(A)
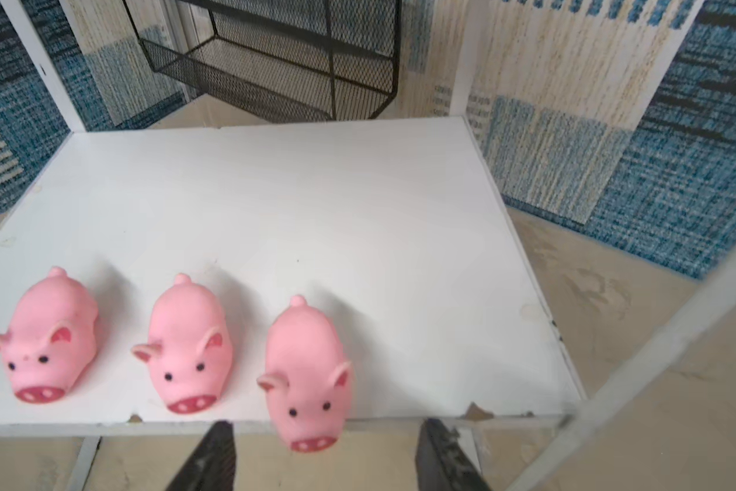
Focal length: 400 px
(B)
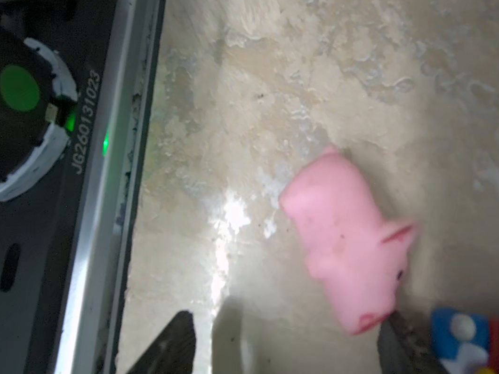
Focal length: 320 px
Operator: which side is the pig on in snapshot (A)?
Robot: left
